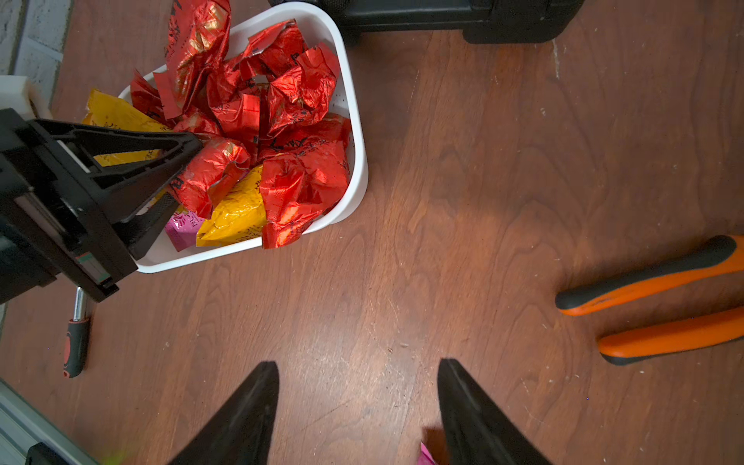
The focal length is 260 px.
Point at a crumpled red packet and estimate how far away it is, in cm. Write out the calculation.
Location: (209, 173)
Edge pixels: (184, 207), (240, 142)
Size in pixels = √((240 − 184)² + (207 − 142)²) = 86 px
True size ≈ 6.0 cm
Depth = focal length × true size / size in pixels = 260 × 6.0 / 86 = 18.1 cm
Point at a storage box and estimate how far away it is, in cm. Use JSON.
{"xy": [359, 161], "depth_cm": 17.3}
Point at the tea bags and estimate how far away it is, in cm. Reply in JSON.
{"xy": [281, 121], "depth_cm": 20.3}
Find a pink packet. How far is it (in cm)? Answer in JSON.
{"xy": [181, 229], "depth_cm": 25.9}
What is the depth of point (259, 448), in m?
0.081
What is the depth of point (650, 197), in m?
0.182
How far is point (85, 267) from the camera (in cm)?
16.2
